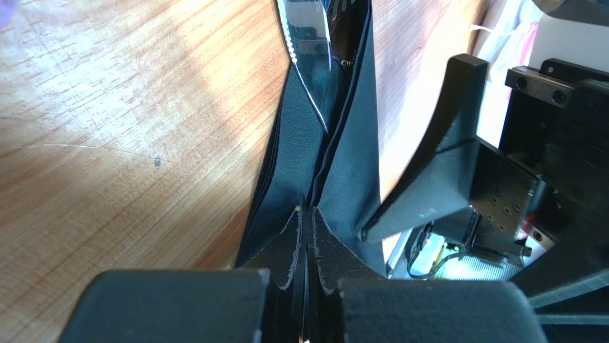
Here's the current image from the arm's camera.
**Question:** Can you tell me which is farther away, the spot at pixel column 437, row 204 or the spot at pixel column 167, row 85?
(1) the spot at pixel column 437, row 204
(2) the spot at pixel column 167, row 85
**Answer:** (1)

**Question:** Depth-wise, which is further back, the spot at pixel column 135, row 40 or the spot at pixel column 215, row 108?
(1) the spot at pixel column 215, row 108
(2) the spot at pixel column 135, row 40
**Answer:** (1)

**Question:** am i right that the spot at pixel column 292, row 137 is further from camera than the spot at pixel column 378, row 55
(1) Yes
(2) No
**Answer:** (2)

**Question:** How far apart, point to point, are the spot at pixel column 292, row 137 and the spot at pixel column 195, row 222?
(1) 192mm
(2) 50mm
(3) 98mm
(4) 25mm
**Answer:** (2)

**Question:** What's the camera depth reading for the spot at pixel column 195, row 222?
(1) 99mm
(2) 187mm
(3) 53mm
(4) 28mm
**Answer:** (1)

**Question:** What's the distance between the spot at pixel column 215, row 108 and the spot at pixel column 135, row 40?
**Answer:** 28mm

